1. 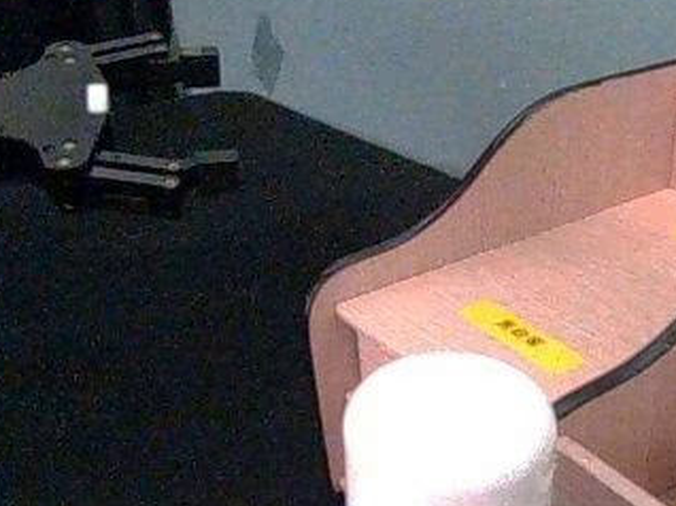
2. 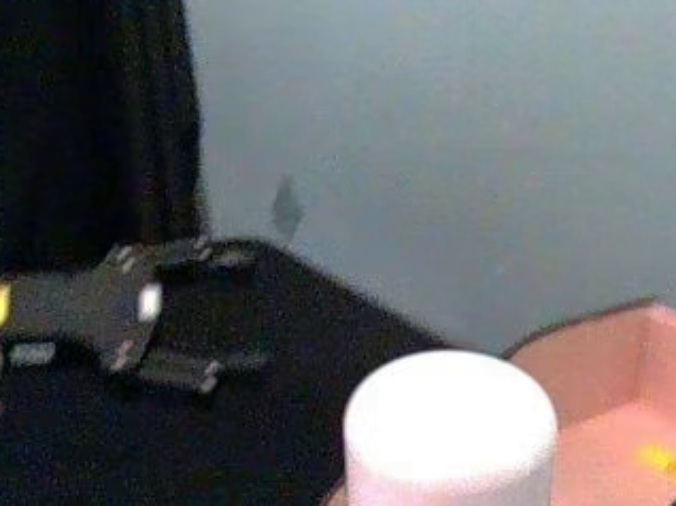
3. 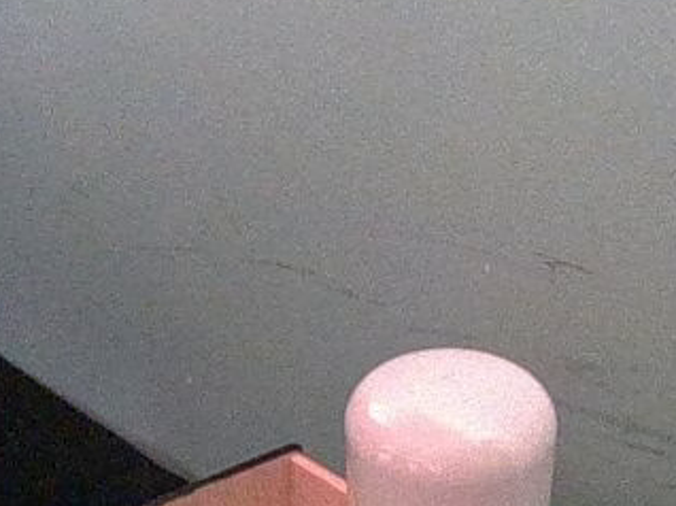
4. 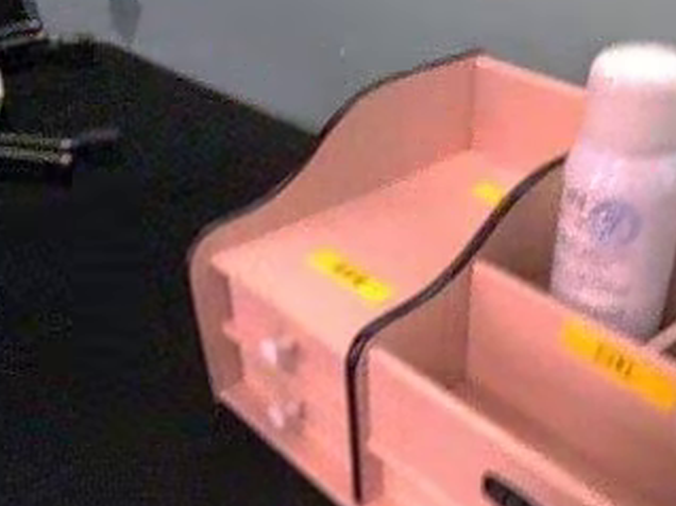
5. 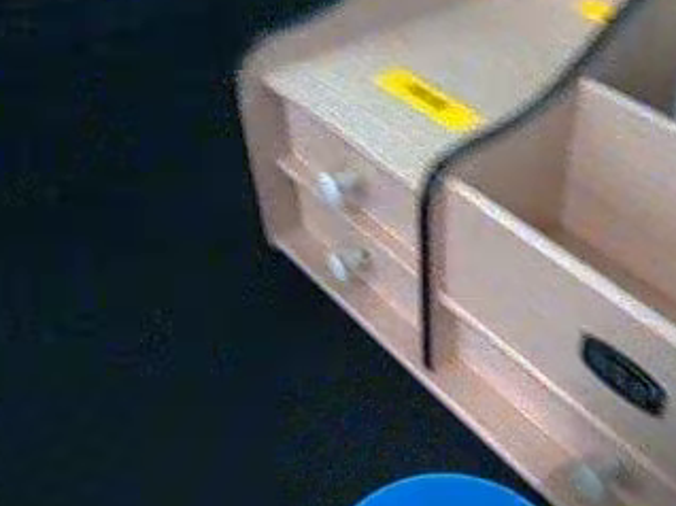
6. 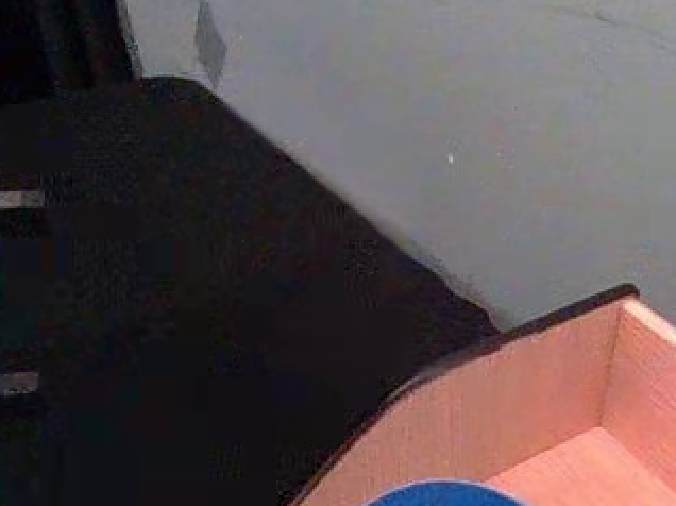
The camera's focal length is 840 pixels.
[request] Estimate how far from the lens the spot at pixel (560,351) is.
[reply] 24.9 cm.
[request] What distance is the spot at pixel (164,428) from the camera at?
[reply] 41.6 cm.
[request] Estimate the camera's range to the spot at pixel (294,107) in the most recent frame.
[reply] 62.8 cm.
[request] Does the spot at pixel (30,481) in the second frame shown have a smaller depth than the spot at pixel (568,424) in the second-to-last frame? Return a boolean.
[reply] False
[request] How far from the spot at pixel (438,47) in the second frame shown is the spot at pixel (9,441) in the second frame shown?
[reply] 41.0 cm.
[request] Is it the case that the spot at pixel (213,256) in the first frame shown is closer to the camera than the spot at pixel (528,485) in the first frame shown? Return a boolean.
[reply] False
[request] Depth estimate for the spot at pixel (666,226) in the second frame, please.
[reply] 48.4 cm.
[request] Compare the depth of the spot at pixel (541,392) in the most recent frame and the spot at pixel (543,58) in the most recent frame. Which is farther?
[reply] The spot at pixel (543,58) in the most recent frame.
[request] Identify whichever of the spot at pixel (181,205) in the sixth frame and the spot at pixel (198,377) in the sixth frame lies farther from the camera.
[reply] The spot at pixel (181,205) in the sixth frame.
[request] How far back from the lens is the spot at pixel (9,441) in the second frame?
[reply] 56.3 cm.
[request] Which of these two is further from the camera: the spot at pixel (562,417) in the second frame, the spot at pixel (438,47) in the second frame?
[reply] The spot at pixel (438,47) in the second frame.
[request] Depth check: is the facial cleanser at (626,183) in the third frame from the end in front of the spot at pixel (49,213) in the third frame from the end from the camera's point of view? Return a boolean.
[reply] True
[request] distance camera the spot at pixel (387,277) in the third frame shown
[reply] 40.8 cm.
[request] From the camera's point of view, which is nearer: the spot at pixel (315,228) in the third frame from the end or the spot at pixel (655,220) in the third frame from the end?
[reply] The spot at pixel (655,220) in the third frame from the end.
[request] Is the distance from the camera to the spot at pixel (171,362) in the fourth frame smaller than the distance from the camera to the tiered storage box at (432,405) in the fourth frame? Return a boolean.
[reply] False
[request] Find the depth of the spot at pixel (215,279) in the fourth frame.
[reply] 39.8 cm.
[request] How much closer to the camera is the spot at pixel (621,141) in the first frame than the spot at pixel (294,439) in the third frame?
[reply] 14.9 cm.
